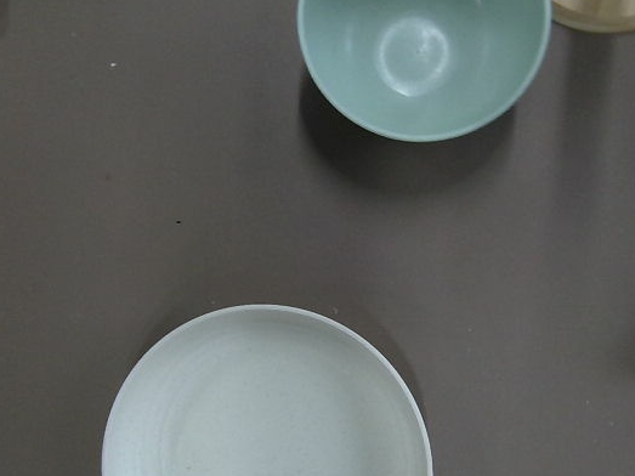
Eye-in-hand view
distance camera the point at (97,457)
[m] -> The point at (97,457) sits about 0.370 m away.
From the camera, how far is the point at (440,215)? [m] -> About 0.351 m.
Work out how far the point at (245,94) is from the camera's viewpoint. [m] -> Roughly 0.370 m from the viewpoint.
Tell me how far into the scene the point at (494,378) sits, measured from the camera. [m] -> 0.343 m or so.
